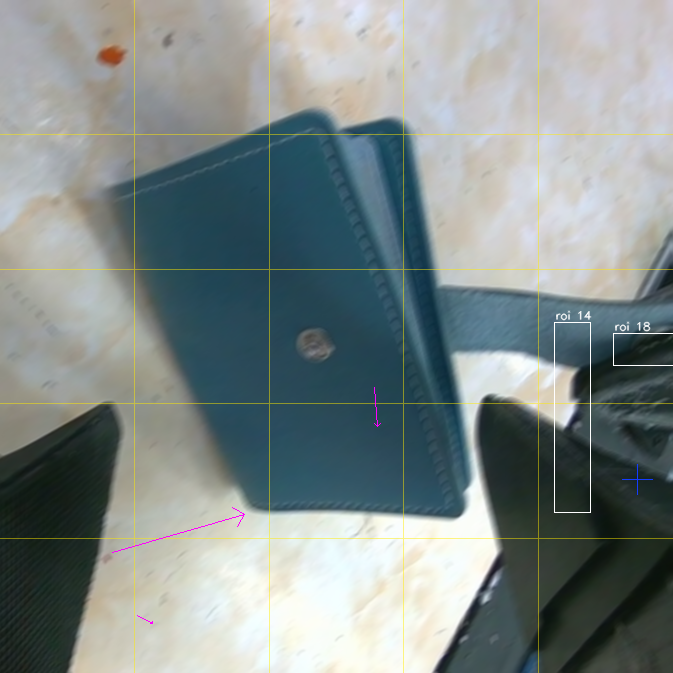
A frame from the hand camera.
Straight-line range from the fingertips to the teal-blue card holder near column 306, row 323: 0.02 metres.
